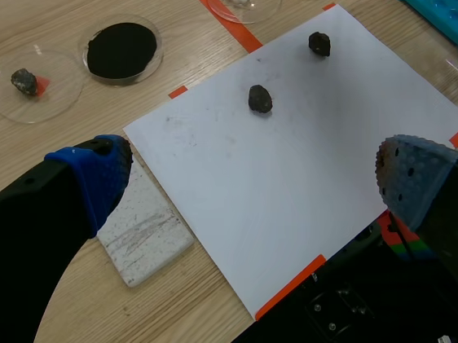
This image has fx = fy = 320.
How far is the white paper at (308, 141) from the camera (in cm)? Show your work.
Actual span ~ 21.4 cm
Endpoints: (248, 55), (367, 225)
Apparent span = sqrt((367 - 248)**2 + (225 - 55)**2) = 208 px
Depth = focal length * actual span / apparent span = 320 * 21.4 / 208 = 32.9 cm
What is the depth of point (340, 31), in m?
0.380
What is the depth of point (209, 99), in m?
0.335
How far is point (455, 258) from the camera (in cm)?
8.1
